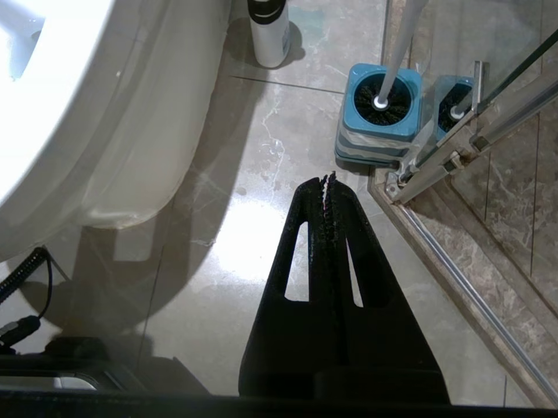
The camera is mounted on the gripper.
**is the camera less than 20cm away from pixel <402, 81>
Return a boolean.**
false

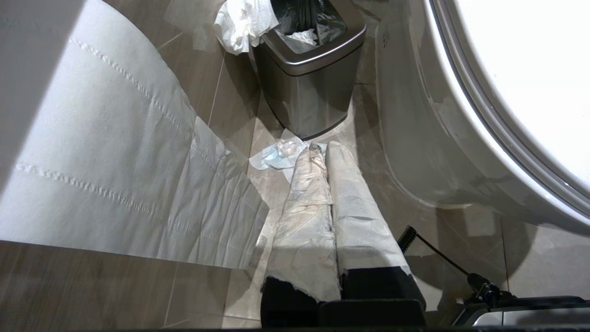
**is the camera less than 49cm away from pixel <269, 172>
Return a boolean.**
false

